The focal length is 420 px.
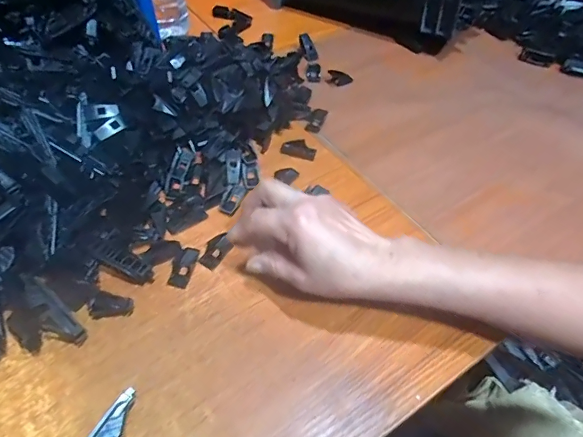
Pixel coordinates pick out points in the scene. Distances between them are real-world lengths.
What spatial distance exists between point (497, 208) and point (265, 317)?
0.293 metres

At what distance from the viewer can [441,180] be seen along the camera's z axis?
494 millimetres

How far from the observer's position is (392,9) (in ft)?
2.126

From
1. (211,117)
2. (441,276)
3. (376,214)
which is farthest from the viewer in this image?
(211,117)

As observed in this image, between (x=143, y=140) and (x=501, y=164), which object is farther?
(x=501, y=164)

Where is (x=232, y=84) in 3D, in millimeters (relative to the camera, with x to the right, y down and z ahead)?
(-72, -163, 511)

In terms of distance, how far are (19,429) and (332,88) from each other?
1.685ft

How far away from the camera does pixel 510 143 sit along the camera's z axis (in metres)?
0.538

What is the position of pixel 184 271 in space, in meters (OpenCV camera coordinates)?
(-0.100, 0.050, 0.396)

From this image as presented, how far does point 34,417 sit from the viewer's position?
1.037 ft

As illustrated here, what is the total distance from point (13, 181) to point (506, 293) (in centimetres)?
42.6

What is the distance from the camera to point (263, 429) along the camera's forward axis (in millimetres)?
317

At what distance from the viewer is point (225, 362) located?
1.140 feet

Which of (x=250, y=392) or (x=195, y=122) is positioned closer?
(x=250, y=392)

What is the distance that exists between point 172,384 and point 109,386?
0.049 meters

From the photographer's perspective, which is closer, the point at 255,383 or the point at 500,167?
the point at 255,383

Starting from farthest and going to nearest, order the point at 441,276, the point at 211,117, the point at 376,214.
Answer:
the point at 211,117, the point at 376,214, the point at 441,276

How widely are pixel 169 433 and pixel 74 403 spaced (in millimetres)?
79

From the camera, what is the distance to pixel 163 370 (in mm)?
342

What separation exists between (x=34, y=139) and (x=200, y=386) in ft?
0.943

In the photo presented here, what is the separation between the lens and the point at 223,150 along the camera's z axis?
18.85 inches

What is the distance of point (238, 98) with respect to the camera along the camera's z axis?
49.1cm

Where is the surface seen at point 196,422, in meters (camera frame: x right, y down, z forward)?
(-0.072, 0.154, 0.318)
